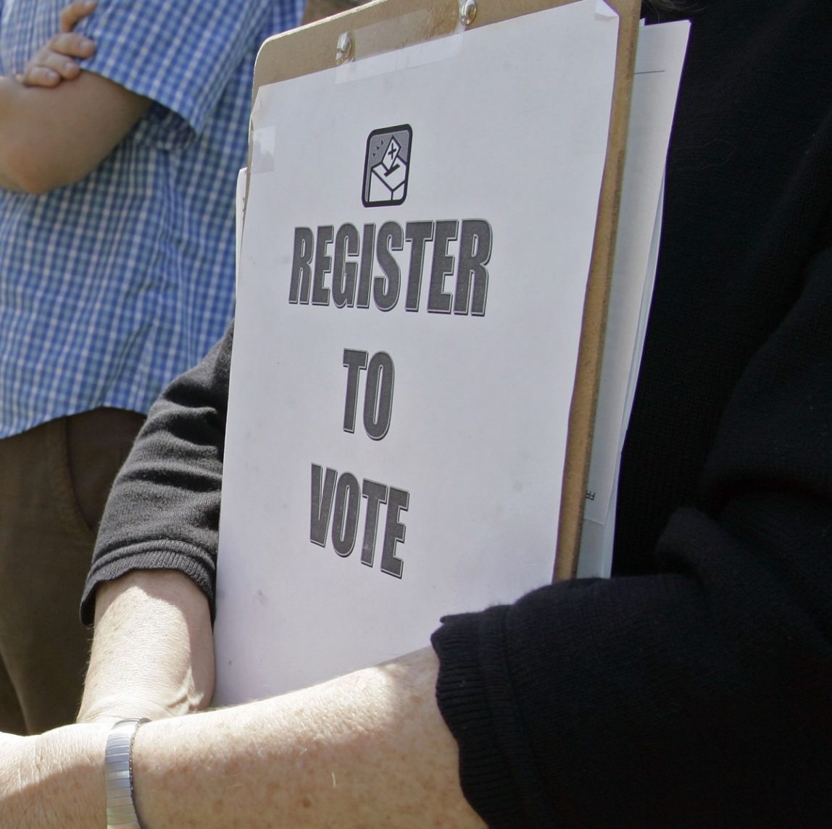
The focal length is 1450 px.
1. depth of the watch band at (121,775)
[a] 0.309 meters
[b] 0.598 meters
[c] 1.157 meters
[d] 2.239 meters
b
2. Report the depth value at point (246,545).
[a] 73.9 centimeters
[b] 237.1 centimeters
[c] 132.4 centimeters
a
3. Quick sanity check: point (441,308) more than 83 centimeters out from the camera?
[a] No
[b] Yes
a
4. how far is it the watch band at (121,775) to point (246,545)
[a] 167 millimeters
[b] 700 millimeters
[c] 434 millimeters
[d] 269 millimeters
a
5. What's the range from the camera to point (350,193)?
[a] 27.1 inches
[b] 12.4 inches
a
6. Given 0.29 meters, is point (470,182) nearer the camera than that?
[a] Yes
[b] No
b
